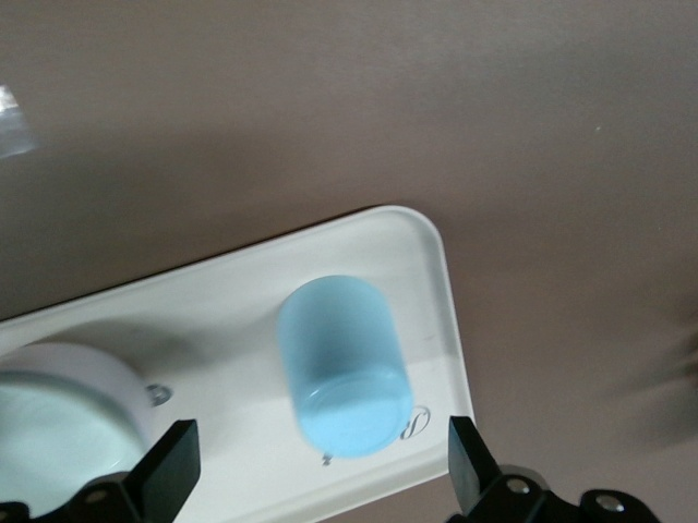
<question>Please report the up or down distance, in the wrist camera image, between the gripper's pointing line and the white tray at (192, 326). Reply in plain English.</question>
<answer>Seen from the wrist camera, the white tray at (192, 326) sits off the gripper axis vertically, at 17 mm up.</answer>
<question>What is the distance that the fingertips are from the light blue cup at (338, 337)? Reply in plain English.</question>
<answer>Measured at the fingertips, my distance to the light blue cup at (338, 337) is 54 mm.</answer>
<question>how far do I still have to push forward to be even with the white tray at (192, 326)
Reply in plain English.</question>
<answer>The fingertips would draw level with the white tray at (192, 326) after a forward move of 96 mm.</answer>
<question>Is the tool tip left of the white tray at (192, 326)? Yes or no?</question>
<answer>no</answer>
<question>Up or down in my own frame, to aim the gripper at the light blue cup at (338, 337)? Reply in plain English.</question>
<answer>For pointing at the light blue cup at (338, 337), the required vertical shift in the gripper's frame is up.</answer>
